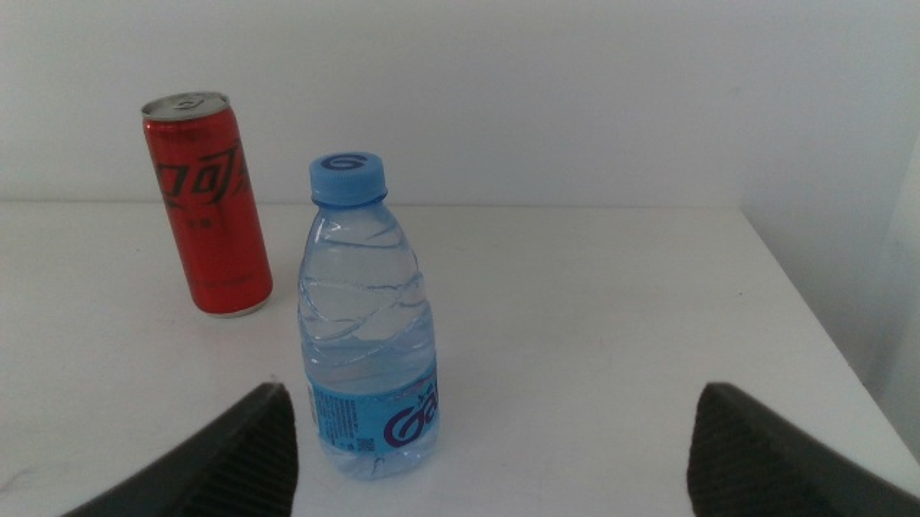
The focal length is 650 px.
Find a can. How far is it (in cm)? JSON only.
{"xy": [210, 204], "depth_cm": 43.1}
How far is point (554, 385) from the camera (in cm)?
40.0
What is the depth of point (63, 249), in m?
0.58
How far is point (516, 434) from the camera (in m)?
0.36
